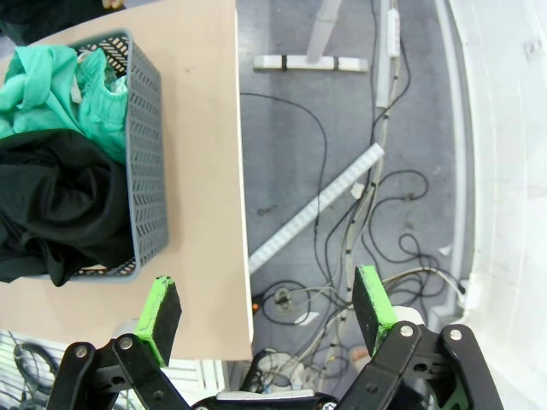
Which sits in front relative to the camera, point (173, 161) or point (310, 144)?
[a] point (310, 144) [b] point (173, 161)
Answer: b
Which is the far one, point (297, 223) or point (204, 67)?
[a] point (297, 223) [b] point (204, 67)
Answer: a
I'm wondering how far point (173, 161) is from point (38, 61).
[a] 11.5cm [b] 25.2cm [c] 55.1cm [d] 5.3cm
Answer: b
Quick one: depth of point (300, 298)?
[a] 121.4cm [b] 40.1cm [c] 69.8cm [d] 211.3cm
Answer: a
Point (38, 61) — depth?
[a] 34.9cm [b] 24.4cm [c] 50.1cm [d] 17.0cm
Answer: b
